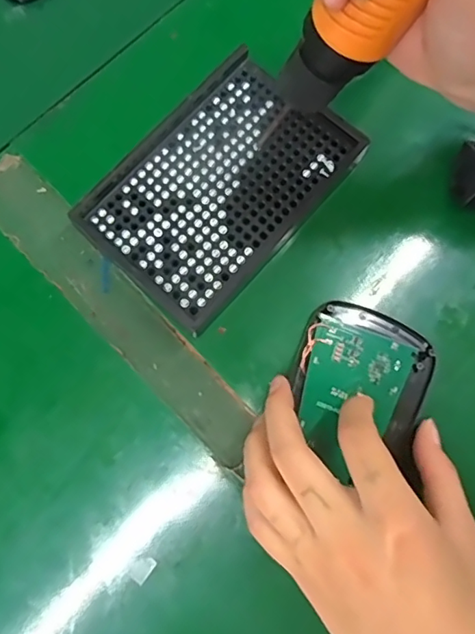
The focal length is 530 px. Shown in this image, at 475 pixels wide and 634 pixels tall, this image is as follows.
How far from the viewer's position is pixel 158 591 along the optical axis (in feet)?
0.850

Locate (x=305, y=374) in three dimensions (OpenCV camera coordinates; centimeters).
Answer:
(3.4, 2.8, 27.2)

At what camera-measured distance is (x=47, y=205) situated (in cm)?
28.8

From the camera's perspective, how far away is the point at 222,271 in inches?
10.59

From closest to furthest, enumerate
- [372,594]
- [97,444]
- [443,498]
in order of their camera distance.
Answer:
[372,594], [443,498], [97,444]

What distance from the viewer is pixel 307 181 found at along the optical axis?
0.280 meters

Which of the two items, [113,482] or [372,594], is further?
[113,482]

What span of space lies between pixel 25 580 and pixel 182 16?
0.319m

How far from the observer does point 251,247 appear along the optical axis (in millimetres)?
272

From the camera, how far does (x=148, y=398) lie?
27.3cm

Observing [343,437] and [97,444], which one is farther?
[97,444]

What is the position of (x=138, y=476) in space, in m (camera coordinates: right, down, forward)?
(-0.049, 0.078, 0.267)

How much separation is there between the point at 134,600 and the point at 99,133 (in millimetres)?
249

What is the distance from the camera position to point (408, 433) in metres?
0.274

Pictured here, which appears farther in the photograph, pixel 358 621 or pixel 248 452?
pixel 248 452

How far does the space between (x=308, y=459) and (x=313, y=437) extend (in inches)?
1.47

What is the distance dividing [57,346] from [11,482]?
7.0cm

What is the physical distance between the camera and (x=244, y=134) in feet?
0.925

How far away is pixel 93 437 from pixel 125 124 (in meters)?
0.181

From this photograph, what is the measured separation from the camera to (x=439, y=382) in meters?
0.279

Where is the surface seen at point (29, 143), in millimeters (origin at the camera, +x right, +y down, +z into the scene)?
(-121, -101, 292)

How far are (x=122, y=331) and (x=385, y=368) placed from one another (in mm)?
137

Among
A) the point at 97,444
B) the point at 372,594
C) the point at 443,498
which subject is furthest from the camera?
the point at 97,444
